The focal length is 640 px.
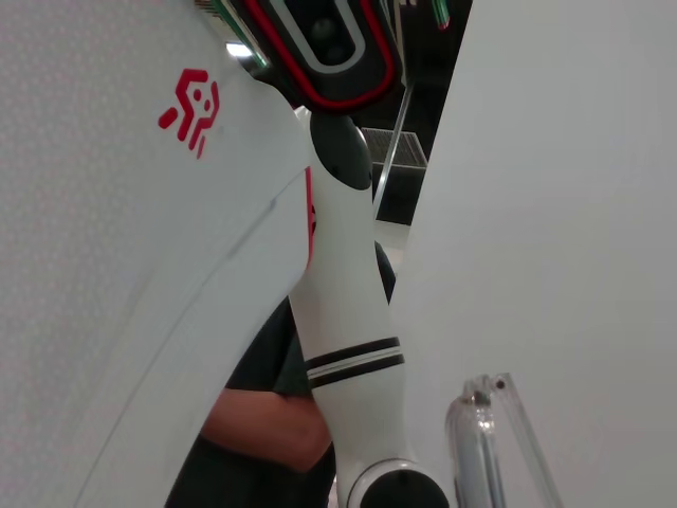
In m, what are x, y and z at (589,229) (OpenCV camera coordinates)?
(0.293, -0.032, 0.775)

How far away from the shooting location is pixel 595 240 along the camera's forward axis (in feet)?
2.524

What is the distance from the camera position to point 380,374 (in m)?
0.421

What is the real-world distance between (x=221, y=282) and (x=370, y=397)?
165 mm

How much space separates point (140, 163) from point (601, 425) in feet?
2.086

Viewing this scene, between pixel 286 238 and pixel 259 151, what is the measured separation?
0.238 ft

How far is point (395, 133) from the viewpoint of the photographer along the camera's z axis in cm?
358.4

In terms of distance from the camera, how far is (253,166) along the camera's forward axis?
28.8 centimetres

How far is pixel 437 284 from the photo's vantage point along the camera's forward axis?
80.5cm

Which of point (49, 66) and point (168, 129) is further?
point (168, 129)

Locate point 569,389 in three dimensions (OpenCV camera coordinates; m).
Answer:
(0.251, 0.150, 0.723)

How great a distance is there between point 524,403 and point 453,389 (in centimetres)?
8.1

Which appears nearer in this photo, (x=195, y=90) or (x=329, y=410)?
(x=195, y=90)

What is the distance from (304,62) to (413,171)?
11.353 feet

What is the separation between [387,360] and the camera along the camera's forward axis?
425 millimetres

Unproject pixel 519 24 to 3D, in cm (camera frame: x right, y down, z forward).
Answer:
(24.0, -31.8, 88.9)

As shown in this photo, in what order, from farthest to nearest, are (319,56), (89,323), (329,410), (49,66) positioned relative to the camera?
(329,410), (319,56), (89,323), (49,66)

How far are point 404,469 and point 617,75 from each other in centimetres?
64.4

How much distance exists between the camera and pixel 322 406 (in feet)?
1.387

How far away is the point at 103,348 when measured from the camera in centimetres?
22.6

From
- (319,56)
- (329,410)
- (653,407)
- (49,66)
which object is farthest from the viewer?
(653,407)

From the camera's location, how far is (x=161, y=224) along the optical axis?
0.233 meters

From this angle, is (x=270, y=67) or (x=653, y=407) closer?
(x=270, y=67)
